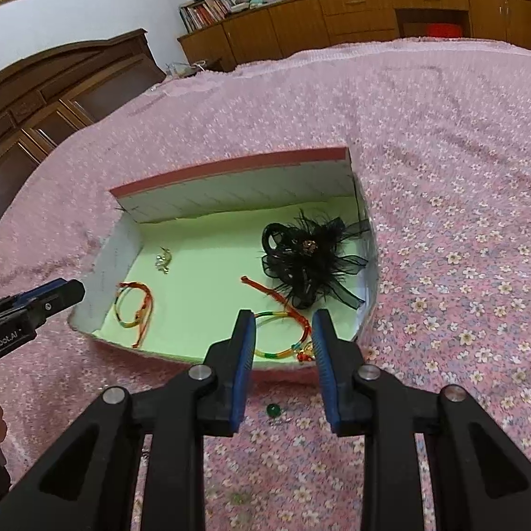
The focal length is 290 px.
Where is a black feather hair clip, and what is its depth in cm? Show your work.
Location: (303, 257)
Endpoints: (311, 305), (316, 221)
Size in pixels = √((316 − 311)² + (305 − 221)²) = 84 px
True size ≈ 6.4 cm
Distance from the camera = focal length × true size ÷ size in pixels = 290 × 6.4 ÷ 84 = 22.1 cm
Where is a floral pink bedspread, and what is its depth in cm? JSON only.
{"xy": [507, 173], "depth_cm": 23.5}
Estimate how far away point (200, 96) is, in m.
0.880
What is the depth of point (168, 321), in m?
0.251
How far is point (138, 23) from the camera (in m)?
1.368
